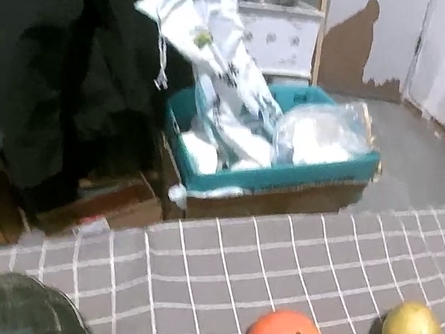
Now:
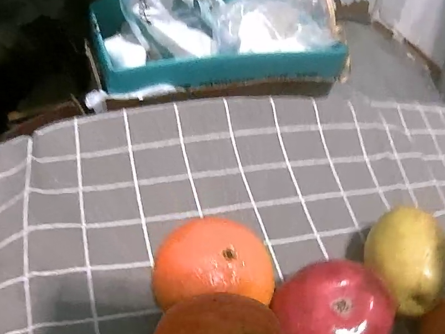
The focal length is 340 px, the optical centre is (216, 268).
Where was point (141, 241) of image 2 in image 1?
[233, 320]
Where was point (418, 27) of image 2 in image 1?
[444, 105]
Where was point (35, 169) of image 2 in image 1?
[153, 260]
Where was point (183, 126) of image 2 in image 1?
[260, 236]
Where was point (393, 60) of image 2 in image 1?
[421, 141]
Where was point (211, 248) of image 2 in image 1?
[286, 331]
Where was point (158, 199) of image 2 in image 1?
[243, 291]
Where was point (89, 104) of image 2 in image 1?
[172, 197]
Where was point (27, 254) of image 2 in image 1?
[154, 323]
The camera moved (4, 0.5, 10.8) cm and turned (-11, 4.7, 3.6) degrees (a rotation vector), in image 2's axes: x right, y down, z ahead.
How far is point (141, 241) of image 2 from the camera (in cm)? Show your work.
Match in image 1: (233, 320)
Lens distortion: small
With the camera's turn undone = (233, 320) rotated by (11, -4.7, -3.6) degrees = (206, 254)
Shift in x = 206 - 141 = 65 px
Pixels from centre = 206 - 216 = -10 px
Depth = (focal length · move right - pixels from centre · move ahead) / shift = (340 · 4 - (-10) · 10.8) / 65 = (1360 - (-108)) / 65 = 1468 / 65 = 22.6 cm
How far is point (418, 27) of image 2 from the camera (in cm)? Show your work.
Match in image 1: (444, 105)
Lens distortion: too large to triangulate
Estimated depth ≈ 112.6 cm
